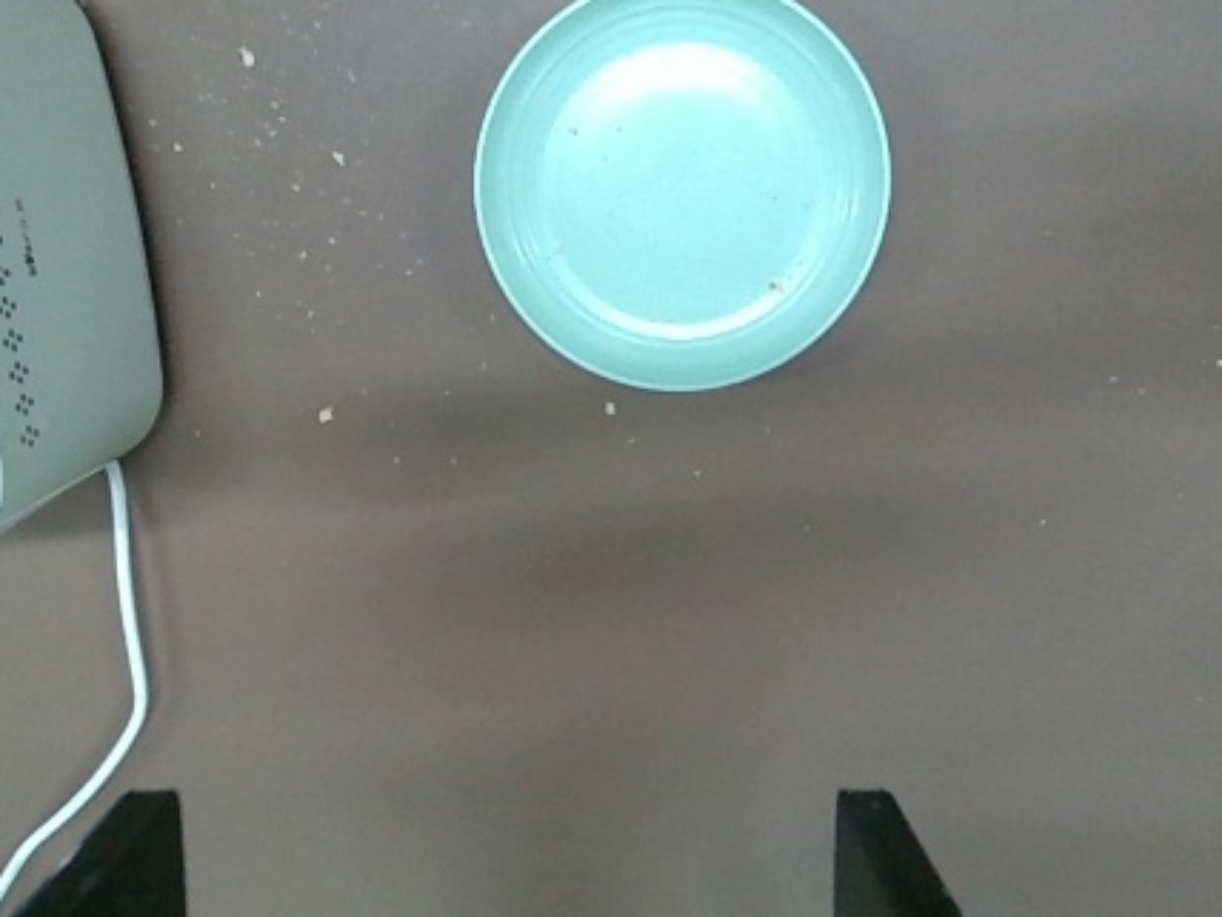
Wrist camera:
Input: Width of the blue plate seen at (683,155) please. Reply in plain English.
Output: I'd estimate 0.198 meters.
